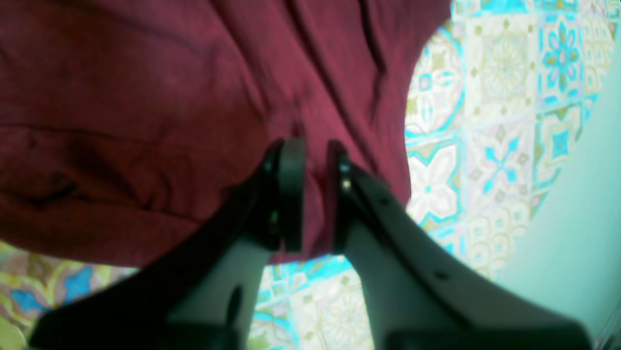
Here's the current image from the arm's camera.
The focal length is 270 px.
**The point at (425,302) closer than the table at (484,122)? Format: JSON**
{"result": true}

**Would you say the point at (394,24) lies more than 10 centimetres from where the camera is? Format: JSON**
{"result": true}

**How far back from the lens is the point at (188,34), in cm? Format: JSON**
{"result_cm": 14.8}

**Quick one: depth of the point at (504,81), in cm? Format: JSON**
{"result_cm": 24.2}

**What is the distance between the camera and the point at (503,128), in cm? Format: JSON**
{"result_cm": 25.1}

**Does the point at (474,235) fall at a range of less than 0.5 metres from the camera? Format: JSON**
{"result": true}

